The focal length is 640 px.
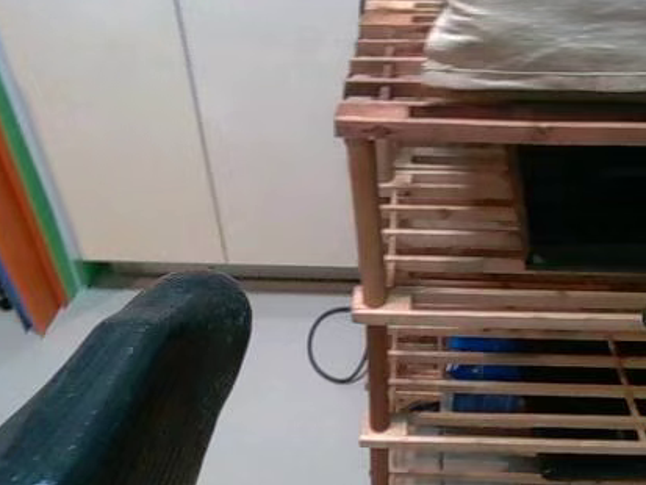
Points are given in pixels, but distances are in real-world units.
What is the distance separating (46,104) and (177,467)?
3.485ft

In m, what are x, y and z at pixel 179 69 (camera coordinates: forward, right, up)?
(0.965, -0.210, 0.255)

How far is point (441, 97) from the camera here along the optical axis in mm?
470

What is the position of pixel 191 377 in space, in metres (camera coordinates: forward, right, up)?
(0.081, -0.016, -0.017)

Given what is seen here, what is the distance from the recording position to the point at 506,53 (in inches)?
16.18

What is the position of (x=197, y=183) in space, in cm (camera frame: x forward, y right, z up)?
(108.3, -20.4, 9.6)

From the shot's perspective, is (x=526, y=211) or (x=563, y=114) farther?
(x=526, y=211)

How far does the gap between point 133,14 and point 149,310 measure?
94.0 cm

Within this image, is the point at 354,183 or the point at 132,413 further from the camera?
the point at 354,183

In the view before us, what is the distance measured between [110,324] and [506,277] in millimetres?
569

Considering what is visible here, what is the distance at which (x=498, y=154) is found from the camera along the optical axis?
760 millimetres

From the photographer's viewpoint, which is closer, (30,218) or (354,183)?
(354,183)

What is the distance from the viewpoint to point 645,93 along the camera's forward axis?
41.8 centimetres

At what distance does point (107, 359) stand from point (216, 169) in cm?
100.9

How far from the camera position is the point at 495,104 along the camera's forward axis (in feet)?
1.49

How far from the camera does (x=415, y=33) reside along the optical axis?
60.5cm

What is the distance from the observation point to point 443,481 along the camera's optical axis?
875mm

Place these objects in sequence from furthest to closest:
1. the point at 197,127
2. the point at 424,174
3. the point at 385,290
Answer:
the point at 197,127
the point at 424,174
the point at 385,290

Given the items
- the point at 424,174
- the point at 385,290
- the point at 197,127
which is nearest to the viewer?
the point at 385,290

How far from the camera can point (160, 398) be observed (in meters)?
0.07

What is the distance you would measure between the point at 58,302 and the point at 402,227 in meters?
0.77

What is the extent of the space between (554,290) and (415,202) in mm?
202

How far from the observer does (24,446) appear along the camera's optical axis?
62 mm
